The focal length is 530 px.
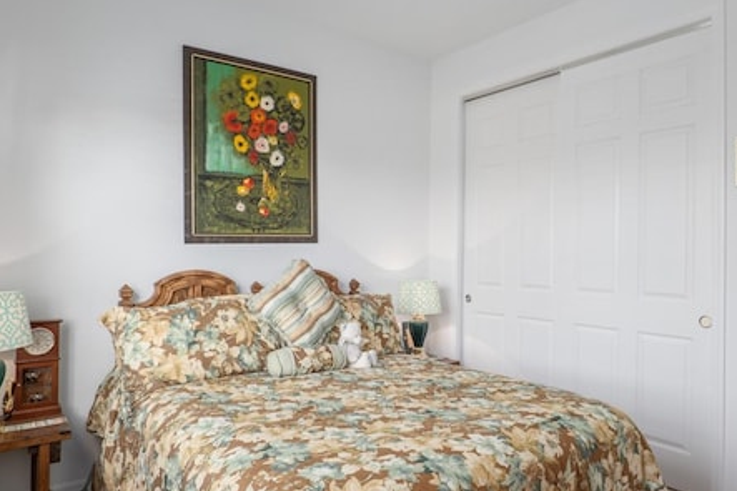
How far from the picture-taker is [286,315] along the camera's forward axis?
9.38 feet

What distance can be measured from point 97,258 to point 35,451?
960 mm

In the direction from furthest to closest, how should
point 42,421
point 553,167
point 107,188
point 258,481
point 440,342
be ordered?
point 440,342 > point 553,167 > point 107,188 > point 42,421 > point 258,481

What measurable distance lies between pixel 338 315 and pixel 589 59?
2.17 m

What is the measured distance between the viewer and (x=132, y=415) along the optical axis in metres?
2.22

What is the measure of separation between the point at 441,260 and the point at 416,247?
8.8 inches

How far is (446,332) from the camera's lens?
4.19 m

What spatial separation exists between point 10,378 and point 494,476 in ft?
7.60

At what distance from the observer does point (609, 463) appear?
1778mm

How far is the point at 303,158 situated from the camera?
11.7 feet

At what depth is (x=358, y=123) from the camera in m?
3.91

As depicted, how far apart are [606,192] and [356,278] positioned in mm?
1755

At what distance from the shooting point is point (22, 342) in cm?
225

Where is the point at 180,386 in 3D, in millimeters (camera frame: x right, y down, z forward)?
(-800, 608, 2318)

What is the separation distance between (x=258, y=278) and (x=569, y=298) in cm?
197

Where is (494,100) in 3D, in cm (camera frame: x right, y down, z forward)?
(93, -106, 390)

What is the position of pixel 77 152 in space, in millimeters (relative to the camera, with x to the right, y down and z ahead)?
(-1473, -470, 2822)

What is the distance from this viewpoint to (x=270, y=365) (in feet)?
8.53

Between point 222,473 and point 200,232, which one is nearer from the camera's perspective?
point 222,473

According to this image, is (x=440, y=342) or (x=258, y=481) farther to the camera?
(x=440, y=342)

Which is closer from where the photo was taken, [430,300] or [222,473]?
[222,473]

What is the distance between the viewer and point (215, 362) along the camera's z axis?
99.6 inches

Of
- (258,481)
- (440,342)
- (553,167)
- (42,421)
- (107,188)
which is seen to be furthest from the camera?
(440,342)
